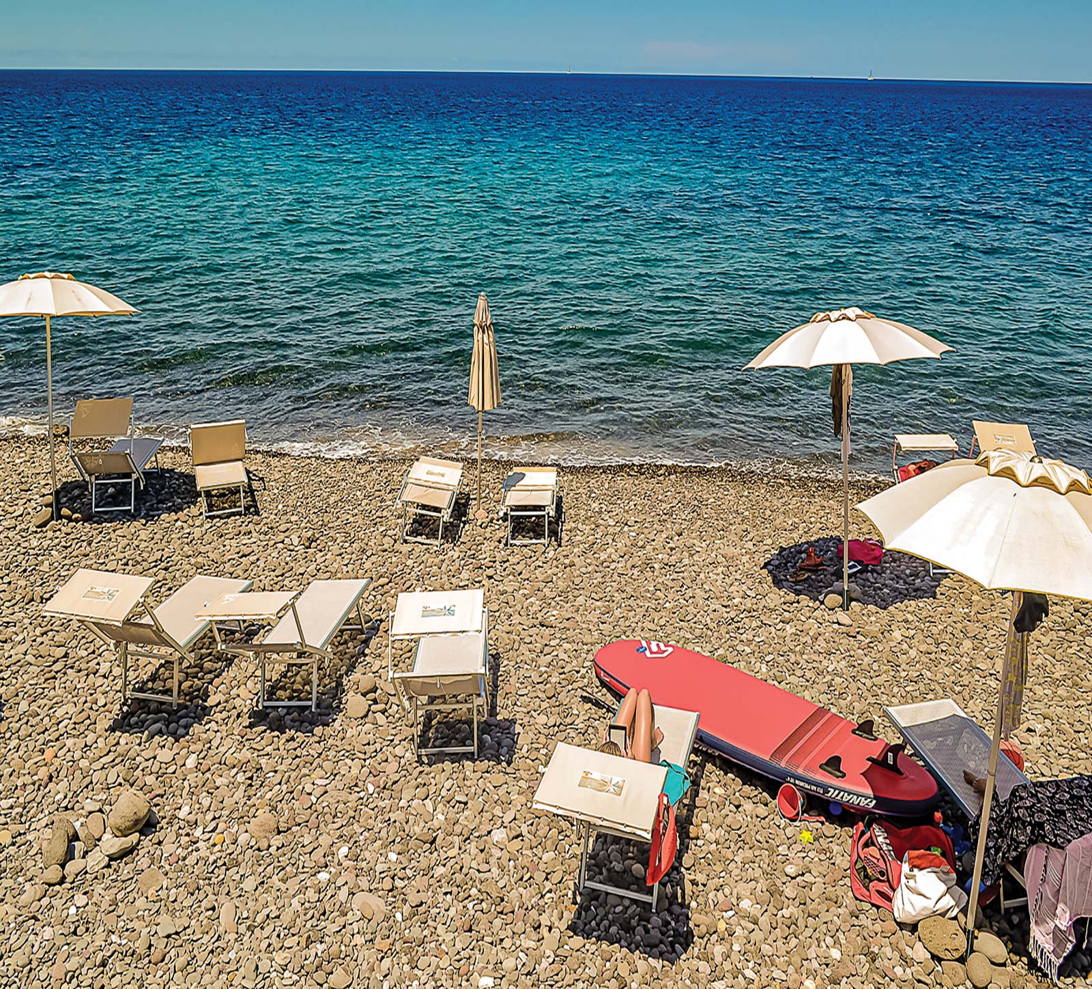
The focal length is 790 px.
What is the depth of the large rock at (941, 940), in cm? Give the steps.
Edges: (918, 936), (966, 937)
Real size ≈ 32.7 cm
Size in the image = sqrt((966 - 918)^2 + (937 - 936)^2) = 48 px
Distance from the camera = focal length * real size / size in the image = 790 * 32.7 / 48 = 538.2 cm
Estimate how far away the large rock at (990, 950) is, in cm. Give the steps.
Edges: (975, 935), (1007, 959)
Real size ≈ 27.1 cm
Size in the image = sqrt((1007 - 975)^2 + (959 - 935)^2) = 40 px
Distance from the camera = focal length * real size / size in the image = 790 * 27.1 / 40 = 535.2 cm
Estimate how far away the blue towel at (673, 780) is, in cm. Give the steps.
Edges: (669, 762), (672, 806)
Real size ≈ 34.2 cm
Size in the image = sqrt((672 - 669)^2 + (806 - 762)^2) = 44 px
Distance from the camera = focal length * real size / size in the image = 790 * 34.2 / 44 = 614.0 cm
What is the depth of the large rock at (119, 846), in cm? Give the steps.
Edges: (98, 845), (138, 841)
Real size ≈ 30.9 cm
Size in the image = sqrt((138 - 98)^2 + (845 - 841)^2) = 40 px
Distance from the camera = focal length * real size / size in the image = 790 * 30.9 / 40 = 610.3 cm
